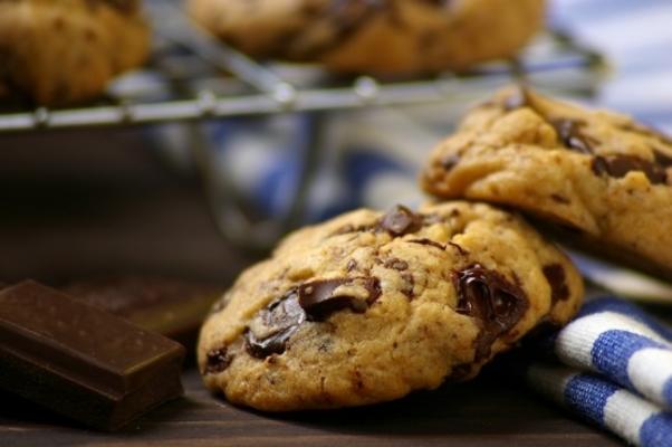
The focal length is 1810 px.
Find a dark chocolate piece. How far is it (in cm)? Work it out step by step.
Location: (152, 303)
Opposite edges: (65, 287), (208, 312)
Size in the image = √((208 − 65)² + (312 − 287)²) = 145 px
True size ≈ 3.0 cm
Distance from the camera = focal length × true size / size in the image = 1810 × 3.0 / 145 = 37.4 cm
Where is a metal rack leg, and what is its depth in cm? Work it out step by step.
Location: (233, 201)
Opposite edges: (210, 208), (318, 165)
Size in the image = √((318 − 210)² + (208 − 165)²) = 116 px
True size ≈ 3.3 cm
Distance from the camera = focal length × true size / size in the image = 1810 × 3.3 / 116 = 51.5 cm
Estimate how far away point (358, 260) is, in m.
0.329
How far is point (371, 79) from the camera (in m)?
0.451
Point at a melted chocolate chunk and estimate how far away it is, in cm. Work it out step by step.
Location: (489, 304)
Opposite edges: (474, 264), (499, 335)
Size in the image = √((499 − 474)² + (335 − 264)²) = 75 px
True size ≈ 1.4 cm
Distance from the camera = focal length × true size / size in the image = 1810 × 1.4 / 75 = 33.8 cm
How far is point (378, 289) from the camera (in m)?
0.322
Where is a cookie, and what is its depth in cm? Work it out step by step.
Location: (382, 306)
Opposite edges: (201, 353), (566, 259)
Size in the image = √((566 − 201)² + (353 − 259)²) = 377 px
True size ≈ 6.8 cm
Distance from the camera = focal length × true size / size in the image = 1810 × 6.8 / 377 = 32.6 cm
